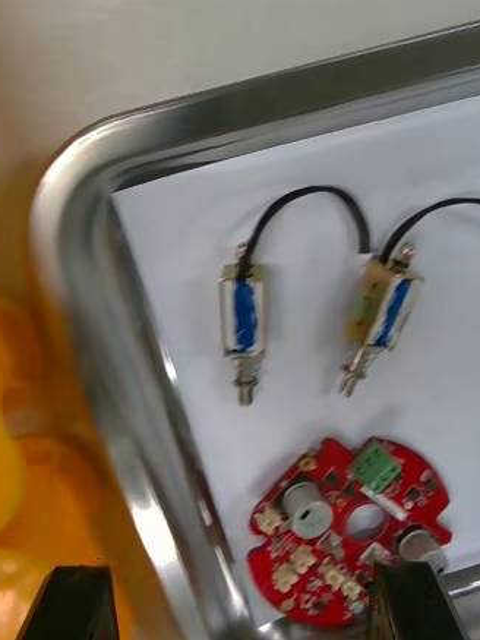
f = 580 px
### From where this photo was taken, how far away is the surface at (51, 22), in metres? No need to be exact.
It's about 0.17 metres away.

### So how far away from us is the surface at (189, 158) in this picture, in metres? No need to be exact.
The depth is 0.18 metres.

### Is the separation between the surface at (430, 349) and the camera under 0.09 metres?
No.

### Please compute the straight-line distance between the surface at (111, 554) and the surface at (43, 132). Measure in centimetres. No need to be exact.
Close to 17 centimetres.

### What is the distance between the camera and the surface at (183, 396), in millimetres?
It's about 219 millimetres away.

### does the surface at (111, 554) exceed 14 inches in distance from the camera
No.

